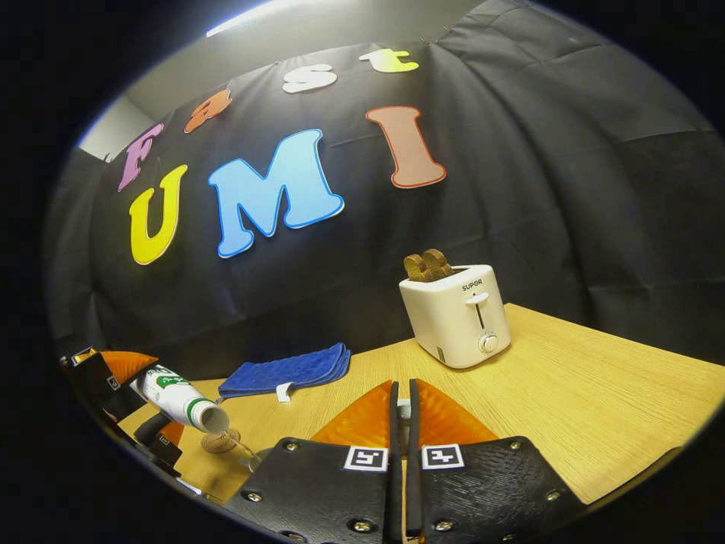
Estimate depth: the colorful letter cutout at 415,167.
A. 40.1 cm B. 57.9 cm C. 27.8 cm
B.

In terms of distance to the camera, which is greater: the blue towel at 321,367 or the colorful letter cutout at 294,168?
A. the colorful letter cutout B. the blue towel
A.

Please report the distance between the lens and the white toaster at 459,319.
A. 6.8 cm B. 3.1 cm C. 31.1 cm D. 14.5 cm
C.

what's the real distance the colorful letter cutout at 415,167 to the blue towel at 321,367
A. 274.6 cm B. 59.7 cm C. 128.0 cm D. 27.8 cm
B.

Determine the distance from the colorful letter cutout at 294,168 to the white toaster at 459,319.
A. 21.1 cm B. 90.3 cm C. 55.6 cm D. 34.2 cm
C.

